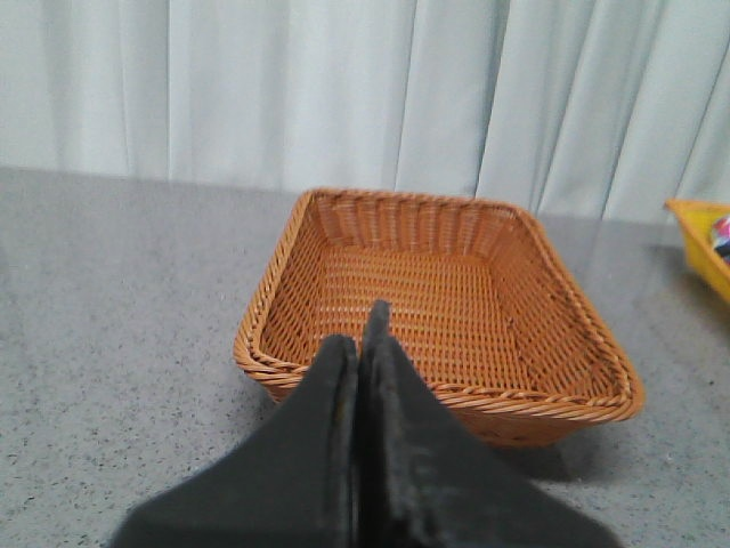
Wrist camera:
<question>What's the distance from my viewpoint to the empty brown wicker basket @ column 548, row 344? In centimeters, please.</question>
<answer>Approx. 42.4 centimeters</answer>
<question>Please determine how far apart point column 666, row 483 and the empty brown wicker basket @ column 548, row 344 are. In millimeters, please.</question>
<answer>Approx. 115 millimeters</answer>
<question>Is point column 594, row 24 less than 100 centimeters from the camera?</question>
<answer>Yes</answer>
